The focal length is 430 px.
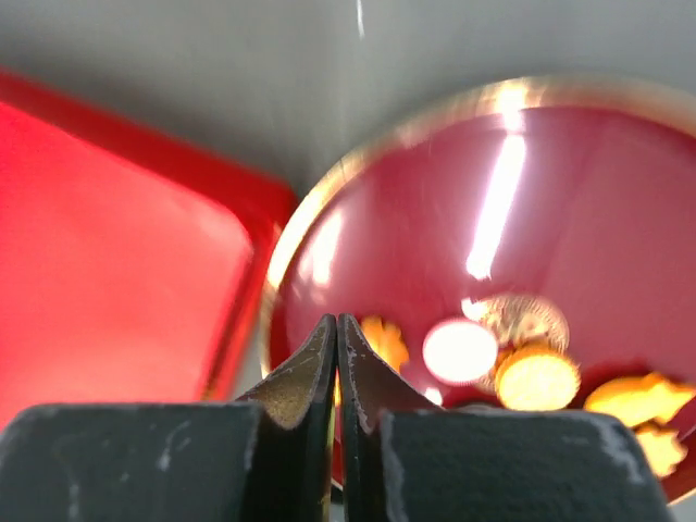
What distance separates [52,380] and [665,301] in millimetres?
340

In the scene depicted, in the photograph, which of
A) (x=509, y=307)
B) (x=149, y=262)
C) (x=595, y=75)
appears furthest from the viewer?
(x=509, y=307)

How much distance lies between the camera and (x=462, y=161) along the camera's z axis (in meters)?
0.222

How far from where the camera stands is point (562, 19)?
0.198 metres

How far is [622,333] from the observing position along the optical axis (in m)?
0.256

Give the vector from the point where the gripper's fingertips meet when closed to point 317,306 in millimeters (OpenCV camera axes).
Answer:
(-16, 6, 116)

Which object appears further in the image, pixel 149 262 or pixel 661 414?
pixel 661 414

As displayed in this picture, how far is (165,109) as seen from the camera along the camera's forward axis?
0.759 feet

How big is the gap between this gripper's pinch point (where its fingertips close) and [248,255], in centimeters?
5.5

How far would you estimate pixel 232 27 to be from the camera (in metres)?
0.212

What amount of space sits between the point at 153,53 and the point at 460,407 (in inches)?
11.01

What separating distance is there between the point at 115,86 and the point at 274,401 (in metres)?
0.226

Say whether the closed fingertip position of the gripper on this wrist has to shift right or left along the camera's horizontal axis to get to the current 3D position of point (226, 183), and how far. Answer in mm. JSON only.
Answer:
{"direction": "left", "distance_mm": 52}

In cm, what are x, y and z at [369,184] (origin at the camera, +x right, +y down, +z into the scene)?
(1.2, -4.4, 23.2)

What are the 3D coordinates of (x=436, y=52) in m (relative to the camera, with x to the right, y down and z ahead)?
(0.044, -0.104, 0.209)

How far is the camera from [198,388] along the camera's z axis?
210 millimetres

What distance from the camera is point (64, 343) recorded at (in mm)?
207

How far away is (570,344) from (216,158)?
0.234 meters

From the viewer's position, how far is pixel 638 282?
24.3cm

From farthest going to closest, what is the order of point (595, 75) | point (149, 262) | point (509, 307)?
point (509, 307) → point (595, 75) → point (149, 262)

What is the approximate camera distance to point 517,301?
0.253 metres

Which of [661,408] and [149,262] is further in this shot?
[661,408]

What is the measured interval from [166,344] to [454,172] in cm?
16.8

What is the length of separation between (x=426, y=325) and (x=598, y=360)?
0.360 ft

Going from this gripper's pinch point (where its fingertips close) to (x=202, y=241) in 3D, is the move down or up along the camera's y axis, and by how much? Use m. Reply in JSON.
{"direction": "up", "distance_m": 0.030}

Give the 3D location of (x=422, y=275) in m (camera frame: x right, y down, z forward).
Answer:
(0.044, 0.007, 0.252)

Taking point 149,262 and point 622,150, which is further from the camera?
point 622,150
